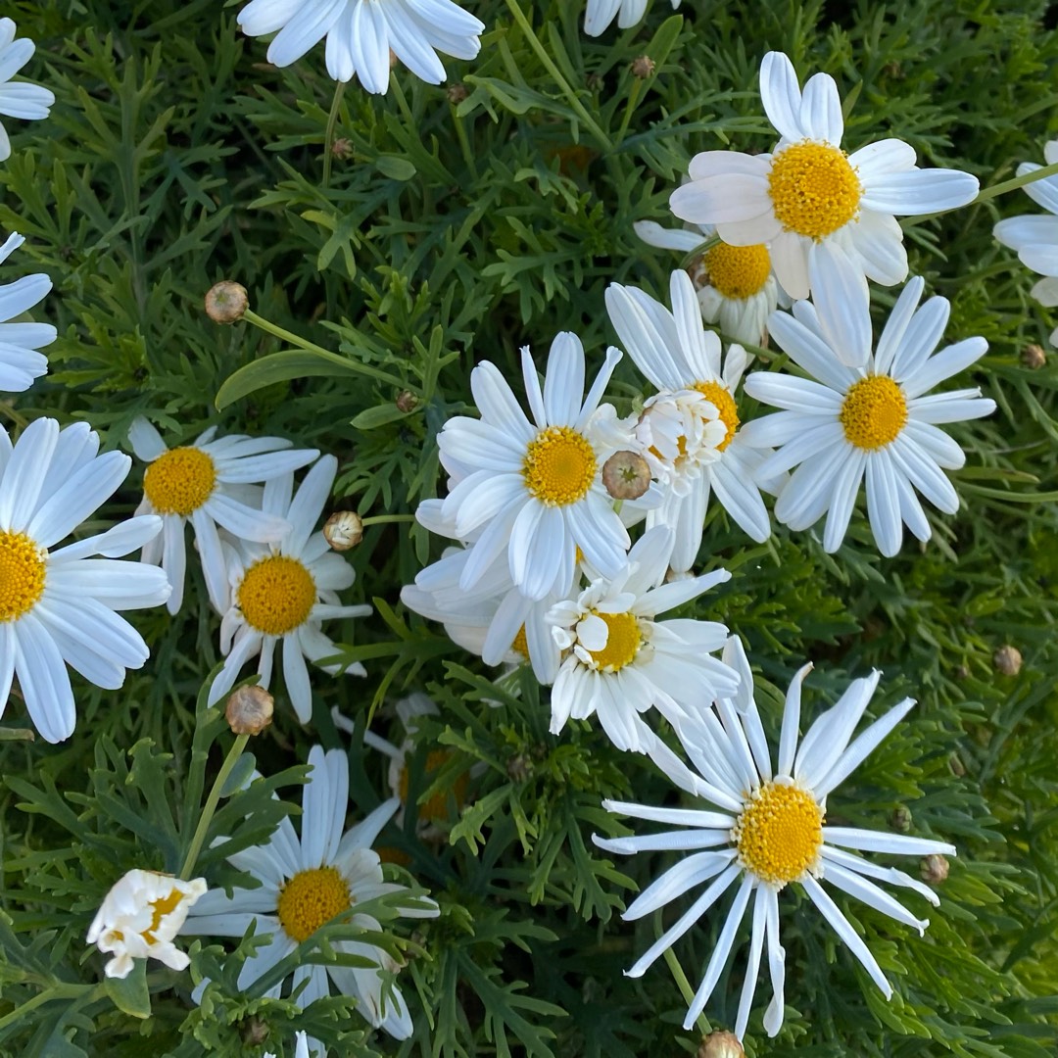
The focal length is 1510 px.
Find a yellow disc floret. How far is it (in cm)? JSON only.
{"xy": [779, 833], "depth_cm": 23.1}
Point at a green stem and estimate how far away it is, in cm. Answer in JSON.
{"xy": [212, 805], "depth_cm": 20.2}
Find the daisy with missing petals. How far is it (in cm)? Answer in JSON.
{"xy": [768, 834], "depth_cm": 23.1}
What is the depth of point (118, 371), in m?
0.25
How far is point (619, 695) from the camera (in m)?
0.21
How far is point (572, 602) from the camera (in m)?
0.21
